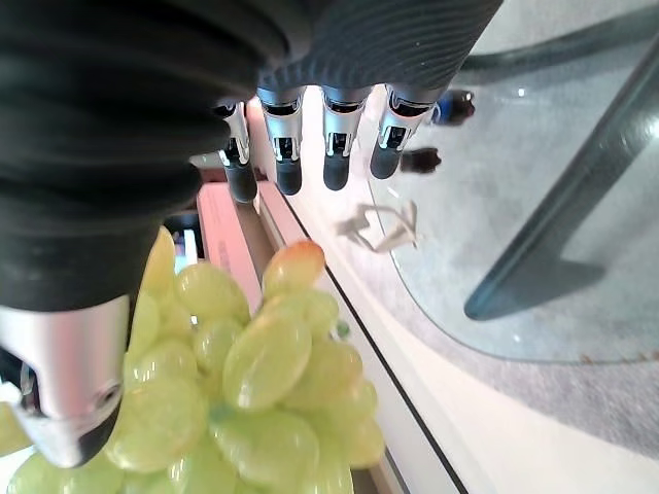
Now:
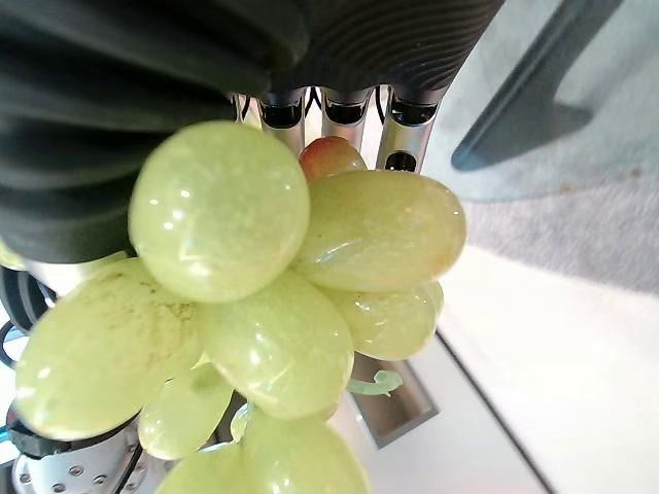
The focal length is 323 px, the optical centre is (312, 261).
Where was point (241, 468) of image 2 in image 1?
out of view
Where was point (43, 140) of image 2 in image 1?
on the gripper
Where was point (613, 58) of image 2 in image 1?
[614, 223]
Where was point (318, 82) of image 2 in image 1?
on the gripper
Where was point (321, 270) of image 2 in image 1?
out of view
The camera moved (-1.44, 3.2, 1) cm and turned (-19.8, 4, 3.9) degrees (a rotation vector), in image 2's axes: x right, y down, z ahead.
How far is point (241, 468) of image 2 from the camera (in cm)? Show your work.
Same point in image 1: out of view, so can't triangulate
Depth by eye ≈ 6.9 cm
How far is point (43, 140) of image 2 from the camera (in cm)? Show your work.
Same point in image 1: it moves with the camera, so can't triangulate
Depth by eye ≈ 4.5 cm
